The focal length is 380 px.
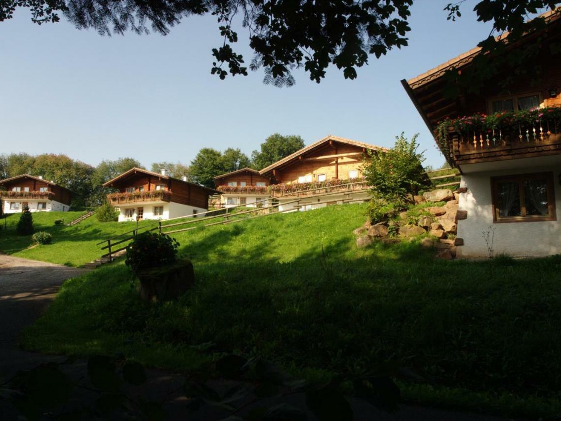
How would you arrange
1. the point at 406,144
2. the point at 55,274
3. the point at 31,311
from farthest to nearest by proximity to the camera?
the point at 406,144 > the point at 55,274 > the point at 31,311

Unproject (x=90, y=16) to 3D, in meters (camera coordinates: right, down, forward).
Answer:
(-2.52, -2.58, 5.10)

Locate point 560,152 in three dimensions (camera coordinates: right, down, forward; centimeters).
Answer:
(876, -181, 1204)

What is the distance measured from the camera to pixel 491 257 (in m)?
13.0

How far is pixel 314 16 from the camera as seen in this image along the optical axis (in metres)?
4.69

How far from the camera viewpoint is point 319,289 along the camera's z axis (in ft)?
27.9

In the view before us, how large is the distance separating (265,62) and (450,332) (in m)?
5.14

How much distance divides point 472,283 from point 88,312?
8944 mm

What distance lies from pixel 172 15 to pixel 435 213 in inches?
547

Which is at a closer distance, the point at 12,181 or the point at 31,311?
the point at 31,311

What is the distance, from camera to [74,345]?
23.0 ft

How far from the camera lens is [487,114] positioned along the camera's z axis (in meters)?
14.4

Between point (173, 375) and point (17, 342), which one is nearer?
point (173, 375)

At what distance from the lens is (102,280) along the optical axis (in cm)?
1294

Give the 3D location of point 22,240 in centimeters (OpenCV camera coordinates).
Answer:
(-2247, 265, 3351)

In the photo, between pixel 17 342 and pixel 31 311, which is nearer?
pixel 17 342

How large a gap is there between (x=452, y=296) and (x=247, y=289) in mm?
4388

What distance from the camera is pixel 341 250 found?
15725mm

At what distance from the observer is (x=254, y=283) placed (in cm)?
936

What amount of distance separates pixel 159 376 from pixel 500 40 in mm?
6218

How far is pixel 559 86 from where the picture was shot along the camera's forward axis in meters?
13.7

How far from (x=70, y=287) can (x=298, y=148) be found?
69789 mm

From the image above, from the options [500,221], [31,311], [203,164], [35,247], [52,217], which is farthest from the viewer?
[203,164]
